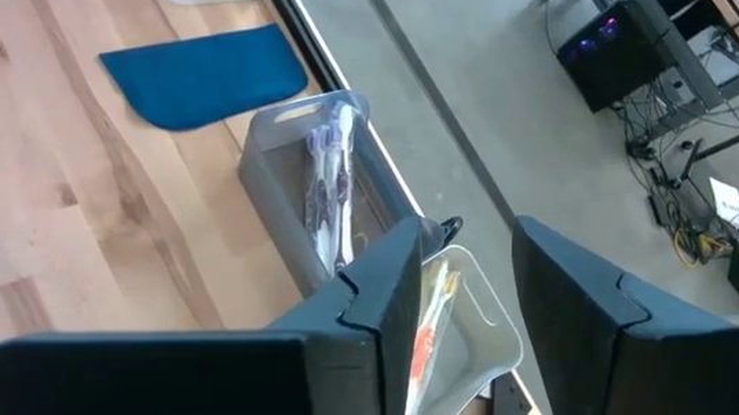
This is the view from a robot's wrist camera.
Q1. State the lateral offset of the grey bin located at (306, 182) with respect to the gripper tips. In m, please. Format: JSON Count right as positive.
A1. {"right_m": -0.147}

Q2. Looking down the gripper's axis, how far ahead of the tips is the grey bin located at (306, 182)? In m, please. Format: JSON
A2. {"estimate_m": 0.345}

